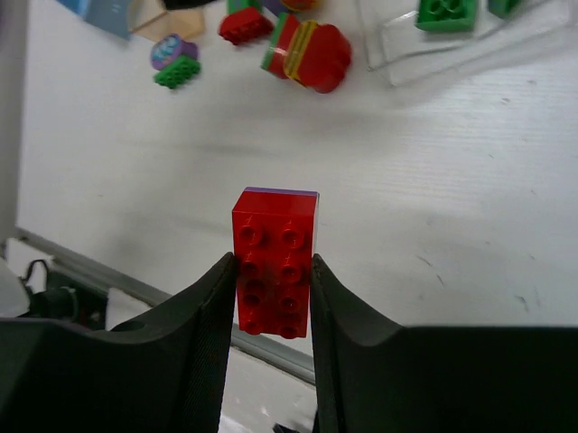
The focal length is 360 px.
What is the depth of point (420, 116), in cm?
34.5
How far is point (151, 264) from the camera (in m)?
0.559
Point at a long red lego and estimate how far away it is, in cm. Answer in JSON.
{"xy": [274, 220], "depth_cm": 13.3}
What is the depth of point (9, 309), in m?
0.471
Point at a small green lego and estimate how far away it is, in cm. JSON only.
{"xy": [438, 15], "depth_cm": 31.2}
